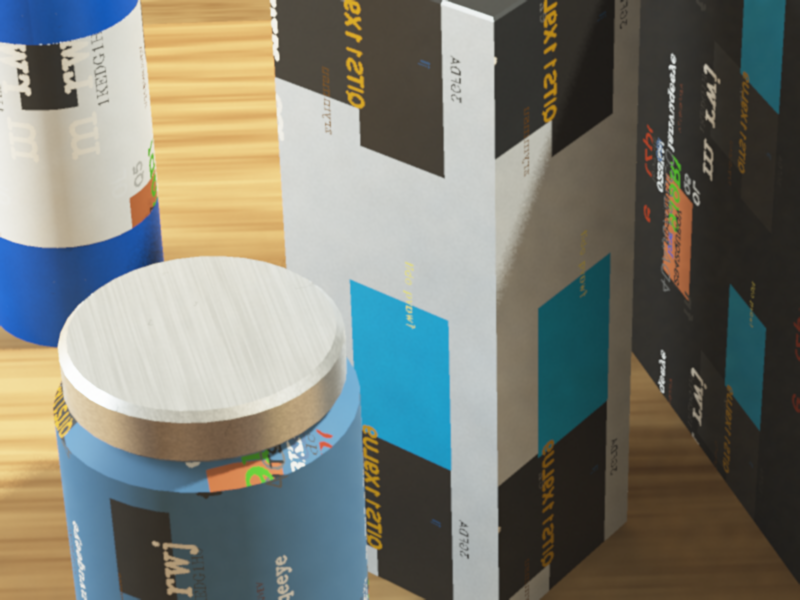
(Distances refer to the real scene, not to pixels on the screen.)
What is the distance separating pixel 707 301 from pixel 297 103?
16.0 cm

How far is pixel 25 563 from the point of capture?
80.8 cm

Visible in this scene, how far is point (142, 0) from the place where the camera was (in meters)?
1.302

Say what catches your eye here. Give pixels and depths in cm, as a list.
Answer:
- jar (211,438): 62.4 cm

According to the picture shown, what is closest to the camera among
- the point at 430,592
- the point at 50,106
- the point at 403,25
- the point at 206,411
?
the point at 206,411

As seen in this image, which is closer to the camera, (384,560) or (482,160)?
(482,160)

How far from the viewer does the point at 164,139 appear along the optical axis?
1.013m

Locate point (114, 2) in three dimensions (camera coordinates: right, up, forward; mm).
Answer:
(-89, 93, 842)

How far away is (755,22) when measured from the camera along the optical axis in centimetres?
73.7

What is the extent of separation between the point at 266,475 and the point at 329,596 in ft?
0.156

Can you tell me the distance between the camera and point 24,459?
2.792 feet

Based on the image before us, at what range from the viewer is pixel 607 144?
72.8 cm

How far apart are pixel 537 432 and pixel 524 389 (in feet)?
0.064

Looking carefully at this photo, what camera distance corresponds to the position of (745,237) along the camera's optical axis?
0.775 meters

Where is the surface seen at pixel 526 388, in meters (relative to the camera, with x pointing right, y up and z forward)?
(0.035, -0.024, 0.738)

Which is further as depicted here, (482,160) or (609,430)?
(609,430)

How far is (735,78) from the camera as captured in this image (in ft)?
2.487

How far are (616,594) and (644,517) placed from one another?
0.037 metres
